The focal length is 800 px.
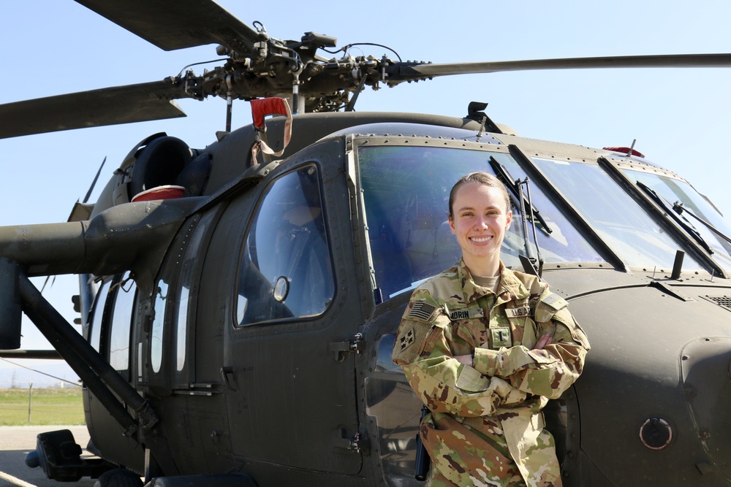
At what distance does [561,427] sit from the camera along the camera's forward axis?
101 inches

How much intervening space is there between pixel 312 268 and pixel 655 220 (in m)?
1.72

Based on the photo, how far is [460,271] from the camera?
2619 millimetres

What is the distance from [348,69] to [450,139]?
2.76m

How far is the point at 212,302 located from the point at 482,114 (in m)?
2.18

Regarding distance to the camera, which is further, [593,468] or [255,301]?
[255,301]

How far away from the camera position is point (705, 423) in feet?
7.93

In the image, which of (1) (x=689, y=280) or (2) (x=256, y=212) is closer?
(1) (x=689, y=280)

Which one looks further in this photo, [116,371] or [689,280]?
[116,371]

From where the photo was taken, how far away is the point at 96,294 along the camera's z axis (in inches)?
277

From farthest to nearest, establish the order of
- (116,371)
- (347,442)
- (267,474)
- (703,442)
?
(116,371)
(267,474)
(347,442)
(703,442)

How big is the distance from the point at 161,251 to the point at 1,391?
1537 inches

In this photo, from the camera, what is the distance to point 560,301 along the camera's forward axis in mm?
2541

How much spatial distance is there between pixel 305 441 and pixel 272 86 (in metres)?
3.63

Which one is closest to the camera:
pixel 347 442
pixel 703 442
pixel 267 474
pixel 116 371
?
pixel 703 442

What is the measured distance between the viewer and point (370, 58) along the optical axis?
21.2 ft

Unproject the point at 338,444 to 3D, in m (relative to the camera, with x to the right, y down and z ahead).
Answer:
(-0.11, 0.84, 3.32)

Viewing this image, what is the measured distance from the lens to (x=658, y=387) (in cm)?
250

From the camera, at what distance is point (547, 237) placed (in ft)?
11.2

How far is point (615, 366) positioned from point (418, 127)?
6.34 feet

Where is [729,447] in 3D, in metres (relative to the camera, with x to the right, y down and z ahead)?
(1.09, 0.61, 2.38)

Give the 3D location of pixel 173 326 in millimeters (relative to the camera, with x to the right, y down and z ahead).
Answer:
(-1179, 512, 4895)

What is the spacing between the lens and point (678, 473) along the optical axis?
243 cm
